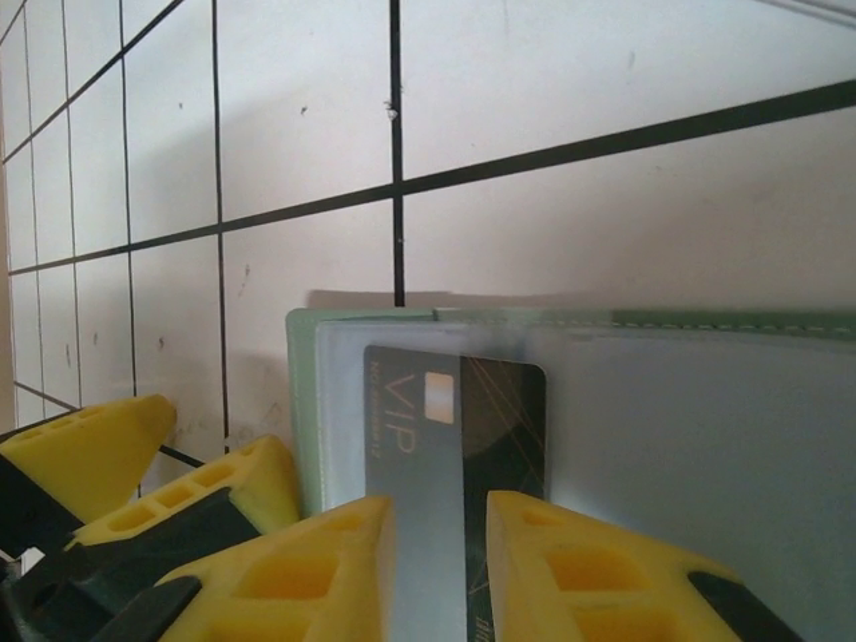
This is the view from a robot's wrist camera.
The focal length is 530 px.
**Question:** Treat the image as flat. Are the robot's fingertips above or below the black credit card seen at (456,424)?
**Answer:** below

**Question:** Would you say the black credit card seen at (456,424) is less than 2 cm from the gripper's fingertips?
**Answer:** nope

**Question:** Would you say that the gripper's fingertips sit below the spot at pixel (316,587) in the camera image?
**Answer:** nope

